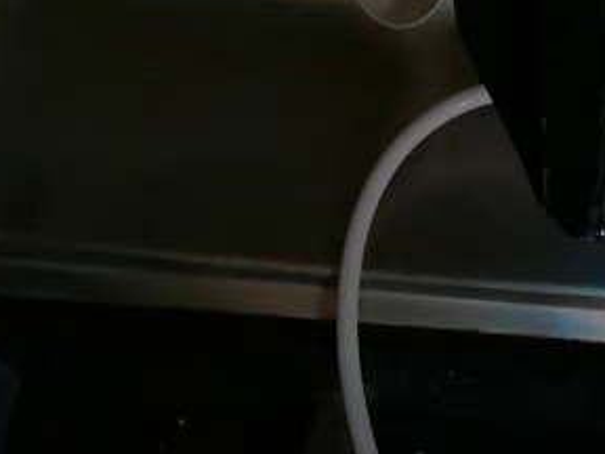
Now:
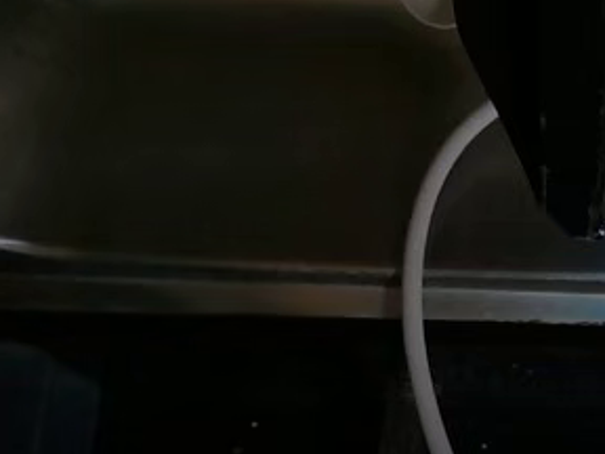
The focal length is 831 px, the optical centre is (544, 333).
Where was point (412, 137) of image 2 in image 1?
[359, 136]
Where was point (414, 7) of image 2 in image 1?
[369, 5]
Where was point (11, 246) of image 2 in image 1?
out of view
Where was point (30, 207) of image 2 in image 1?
out of view
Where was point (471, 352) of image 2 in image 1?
[407, 358]
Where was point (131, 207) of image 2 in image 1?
[60, 189]
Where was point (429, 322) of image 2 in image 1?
[365, 326]
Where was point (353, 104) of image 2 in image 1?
[301, 99]
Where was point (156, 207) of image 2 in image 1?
[86, 191]
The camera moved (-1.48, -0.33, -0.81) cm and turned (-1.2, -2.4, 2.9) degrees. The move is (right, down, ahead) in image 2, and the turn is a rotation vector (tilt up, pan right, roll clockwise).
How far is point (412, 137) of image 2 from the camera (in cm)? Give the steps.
In image 1: (359, 136)
Lens distortion: small
Corrected for the turn = (359, 136) rotated by (1.2, 2.4, -2.9) degrees = (384, 128)
Disparity in x = 384 - 412 = -28 px
Pixels from centre = 384 - 544 = -160 px
Depth = (focal length × move right - pixels from centre × move ahead) / disparity = (831 × (-1.48) - (-160) × (-0.81)) / (-28) = (-1229.88 - 129.6) / (-28) = -1359.48 / (-28) = 48.6 cm
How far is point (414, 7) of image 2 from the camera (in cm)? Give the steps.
In image 1: (369, 5)
Lens distortion: small
Corrected for the turn = (369, 5) rotated by (1.2, 2.4, -2.9) degrees = (387, -4)
Disparity in x = 387 - 414 = -27 px
Pixels from centre = 387 - 544 = -157 px
Depth = (focal length × move right - pixels from centre × move ahead) / disparity = (831 × (-1.48) - (-157) × (-0.81)) / (-27) = (-1229.88 - 127.17) / (-27) = -1357.05 / (-27) = 50.3 cm
